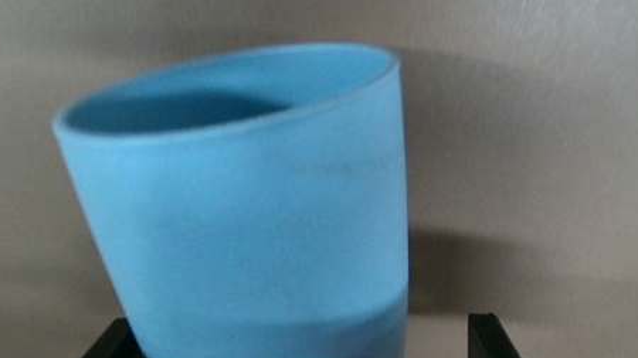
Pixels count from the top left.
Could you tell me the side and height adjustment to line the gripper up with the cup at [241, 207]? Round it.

In the plane at right angles to the fingers, the tool must move to align with the cup by 1cm to the left and 5cm up.

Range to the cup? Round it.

The cup appears at a camera distance of 10cm.

